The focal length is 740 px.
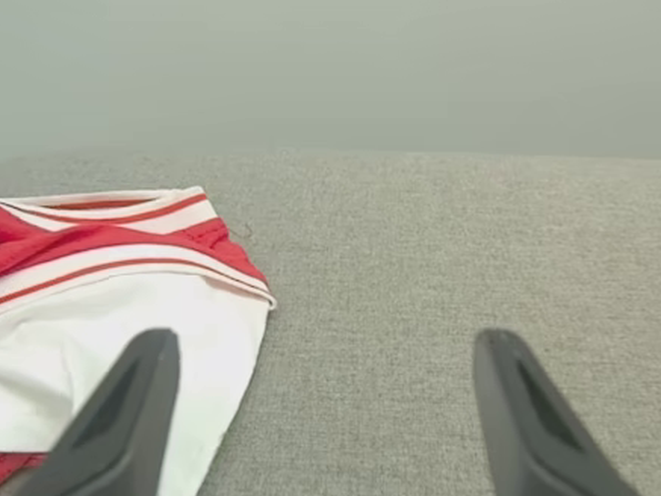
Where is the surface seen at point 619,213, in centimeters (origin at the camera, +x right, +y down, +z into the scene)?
(14.7, -1.7, 38.5)

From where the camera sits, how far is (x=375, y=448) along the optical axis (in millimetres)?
242

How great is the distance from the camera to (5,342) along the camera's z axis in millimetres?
248

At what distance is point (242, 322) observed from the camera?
28.0cm

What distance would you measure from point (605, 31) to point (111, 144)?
20.16 inches

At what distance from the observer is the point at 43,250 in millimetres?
275

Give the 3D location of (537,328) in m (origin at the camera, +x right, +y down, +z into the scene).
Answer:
(0.082, 0.032, 0.295)

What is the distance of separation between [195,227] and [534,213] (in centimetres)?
17.2

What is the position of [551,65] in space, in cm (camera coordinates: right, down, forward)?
(21.5, -17.7, 74.5)

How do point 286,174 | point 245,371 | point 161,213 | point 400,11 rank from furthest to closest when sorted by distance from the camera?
1. point 400,11
2. point 286,174
3. point 161,213
4. point 245,371

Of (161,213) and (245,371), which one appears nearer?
(245,371)

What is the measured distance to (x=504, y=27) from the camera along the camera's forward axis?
0.729 meters

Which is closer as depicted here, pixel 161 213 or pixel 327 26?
pixel 161 213

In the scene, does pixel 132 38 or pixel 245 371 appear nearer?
pixel 245 371

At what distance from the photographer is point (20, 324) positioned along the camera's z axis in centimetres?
25.5

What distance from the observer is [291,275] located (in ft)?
1.080

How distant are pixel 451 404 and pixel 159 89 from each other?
59.9 cm

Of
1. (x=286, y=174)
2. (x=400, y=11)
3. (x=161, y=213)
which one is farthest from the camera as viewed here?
(x=400, y=11)

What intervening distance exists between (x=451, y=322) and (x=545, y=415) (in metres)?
0.210

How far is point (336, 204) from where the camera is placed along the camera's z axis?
389mm

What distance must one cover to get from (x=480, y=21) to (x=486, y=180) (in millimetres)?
355

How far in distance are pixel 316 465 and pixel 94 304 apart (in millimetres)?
99

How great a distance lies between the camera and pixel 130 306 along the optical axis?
266mm
